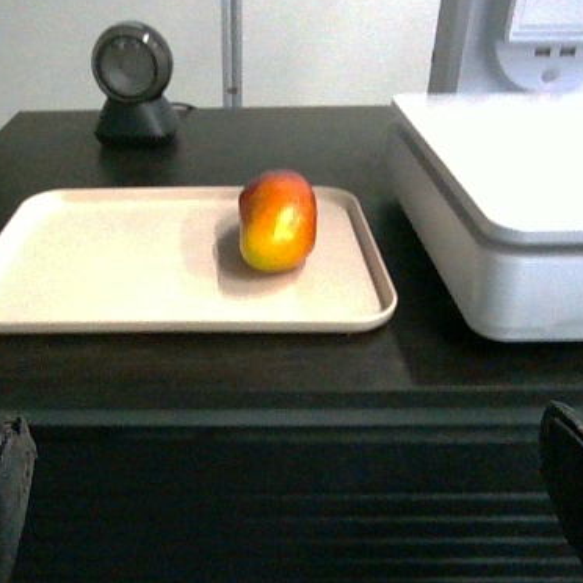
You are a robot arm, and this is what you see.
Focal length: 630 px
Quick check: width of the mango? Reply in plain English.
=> Probably around 2.2 in.
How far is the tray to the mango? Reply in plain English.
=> Straight line: 5.5 in.
